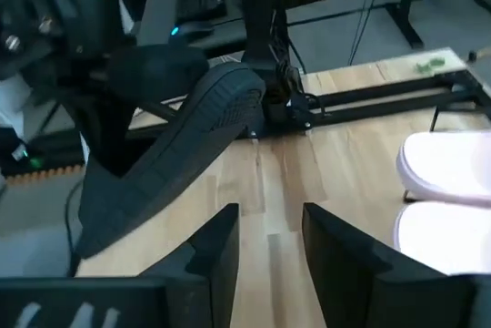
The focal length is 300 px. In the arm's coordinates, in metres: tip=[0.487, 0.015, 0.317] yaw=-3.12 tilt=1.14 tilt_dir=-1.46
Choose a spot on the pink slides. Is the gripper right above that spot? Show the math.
Pink slides: pixel (468, 190)
Where the gripper would land: below the picture
Error right in the picture ≈ 0.153 m
Error up in the picture ≈ 0.094 m
Picture right, in the arm's axes = (cos(yaw), sin(yaw)) = (cos(-3.12), sin(-3.12)) = (-1.000, -0.022)
Picture up, in the arm's axes = (-sin(yaw), cos(yaw)) = (0.022, -1.000)
Move = error right × picture right + error up × picture up = 0.153 × (-1.000, -0.022) + 0.094 × (0.022, -1.000) = (-0.151, -0.097) m
Target = tip + move = (0.487, 0.015) + (-0.151, -0.097) = (0.336, -0.082) m
Length of the move = √((-0.151)² + (-0.097)²) = 0.179 m
Lined up (within 0.02 m)? 0.179 ≥ 0.02, so no
